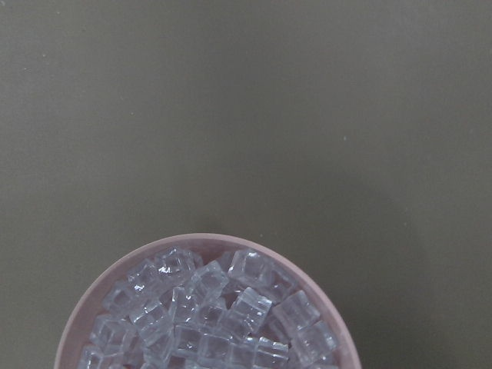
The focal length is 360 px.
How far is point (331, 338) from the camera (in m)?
0.25
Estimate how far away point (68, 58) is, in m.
0.37
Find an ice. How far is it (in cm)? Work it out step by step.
Location: (296, 313)
Edges: (286, 298), (305, 326)
Apparent size = √((305 − 286)² + (326 − 298)²) = 34 px
Physical size ≈ 2.3 cm
Distance from the camera = focal length × physical size / apparent size = 360 × 2.3 / 34 = 24.4 cm
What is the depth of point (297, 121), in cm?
33.8
